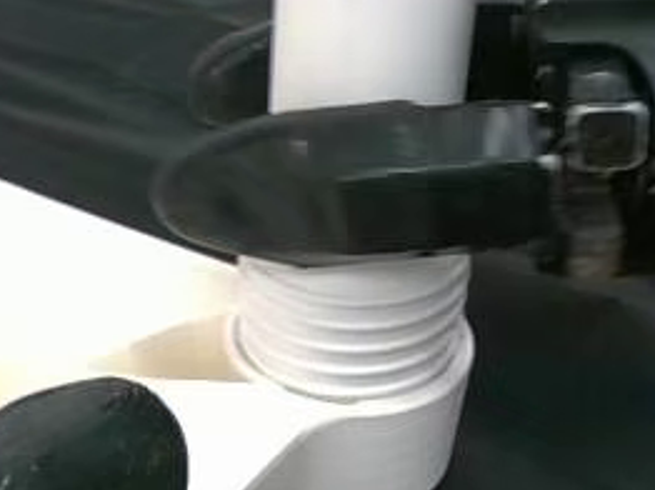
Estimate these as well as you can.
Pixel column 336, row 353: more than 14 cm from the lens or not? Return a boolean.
true
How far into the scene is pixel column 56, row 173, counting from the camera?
around 33.7 cm
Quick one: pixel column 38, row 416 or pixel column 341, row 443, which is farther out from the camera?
pixel column 341, row 443
